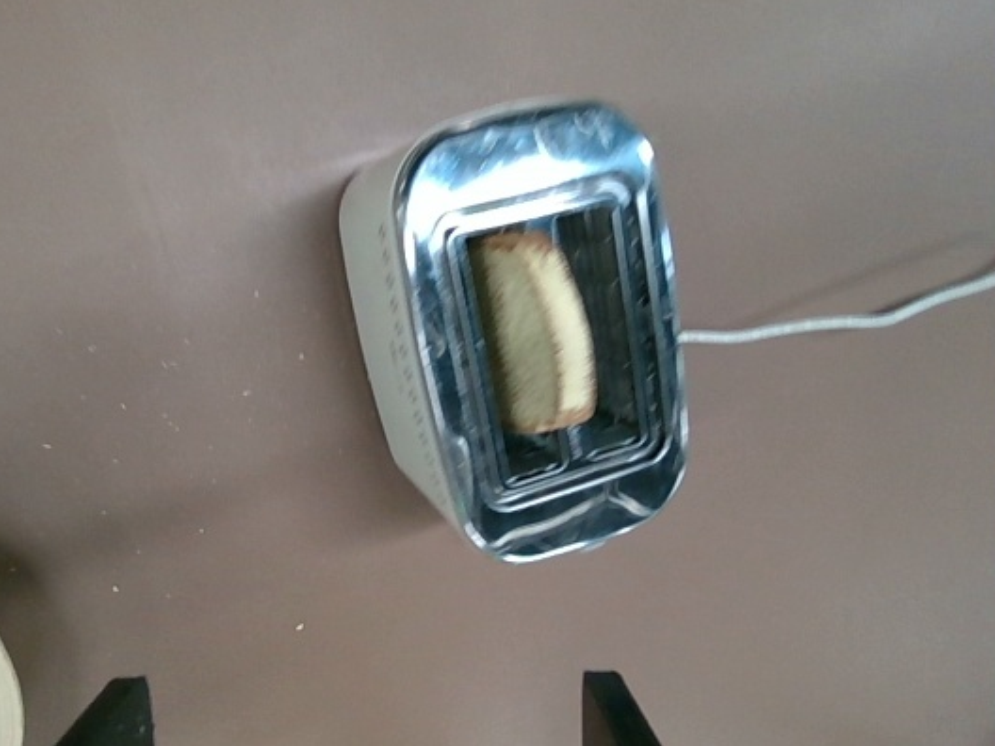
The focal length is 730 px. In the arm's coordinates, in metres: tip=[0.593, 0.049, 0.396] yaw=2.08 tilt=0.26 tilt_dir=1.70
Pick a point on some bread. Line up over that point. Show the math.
Bread: at (536, 334)
Going straight down, the gripper lands at: (267, 394)
Gap right in the picture ≈ 0.123 m
Gap up in the picture ≈ 0.057 m
Picture right, in the arm's axes = (cos(yaw), sin(yaw)) = (cos(2.08), sin(2.08)) = (-0.487, 0.873)
Picture up, in the arm's axes = (-sin(yaw), cos(yaw)) = (-0.873, -0.487)
Move = gap right × picture right + gap up × picture up = 0.123 × (-0.487, 0.873) + 0.057 × (-0.873, -0.487) = (-0.110, 0.080) m
Goal = tip + move = (0.593, 0.049) + (-0.110, 0.080) = (0.483, 0.129) m
Distance to move = √((-0.110)² + 0.080²) = 0.136 m
Already lined up (within 0.02 m)? 0.136 ≥ 0.02, so no
